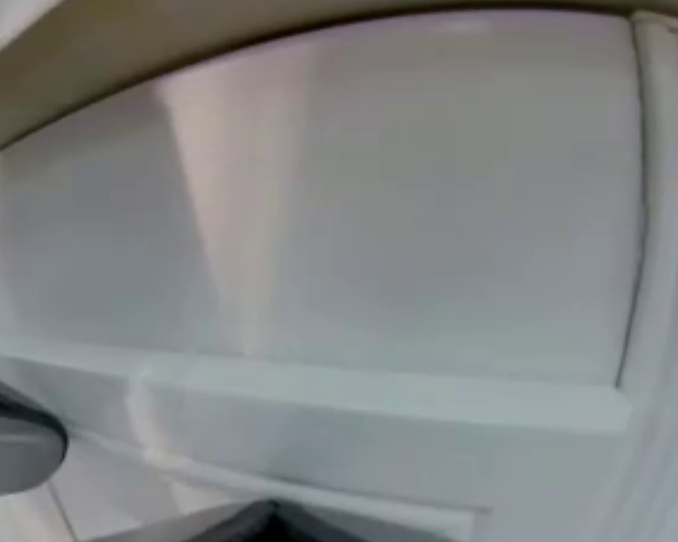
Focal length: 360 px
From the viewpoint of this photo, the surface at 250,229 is 0.088 metres away.
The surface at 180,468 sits 0.101 metres from the camera.
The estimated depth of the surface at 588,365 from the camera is 0.084 metres.
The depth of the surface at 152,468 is 0.102 metres.
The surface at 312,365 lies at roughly 0.100 metres from the camera.
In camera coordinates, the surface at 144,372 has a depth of 0.105 metres.
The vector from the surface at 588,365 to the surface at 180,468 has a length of 0.126 metres.
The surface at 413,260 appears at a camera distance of 0.093 metres.
